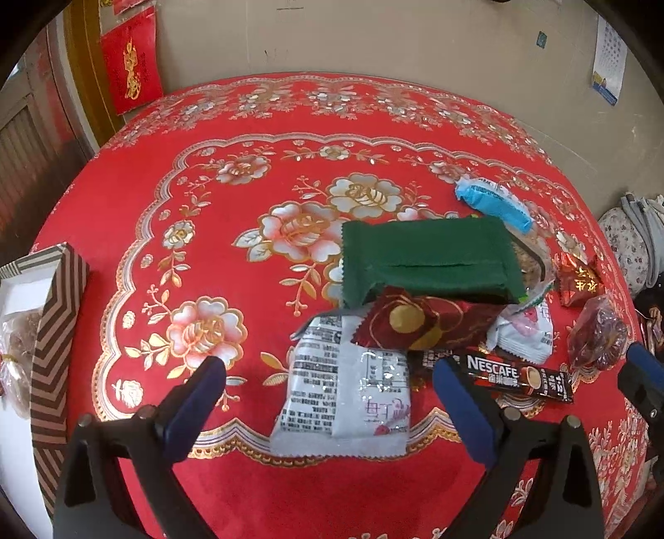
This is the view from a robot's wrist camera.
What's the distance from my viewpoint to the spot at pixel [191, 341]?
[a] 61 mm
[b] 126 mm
b
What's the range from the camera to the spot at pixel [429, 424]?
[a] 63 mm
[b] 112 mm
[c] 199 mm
b
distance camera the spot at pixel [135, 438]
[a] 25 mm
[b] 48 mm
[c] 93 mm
b
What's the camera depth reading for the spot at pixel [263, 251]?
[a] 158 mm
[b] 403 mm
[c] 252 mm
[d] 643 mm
a
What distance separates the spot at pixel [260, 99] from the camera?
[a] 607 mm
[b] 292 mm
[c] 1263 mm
b
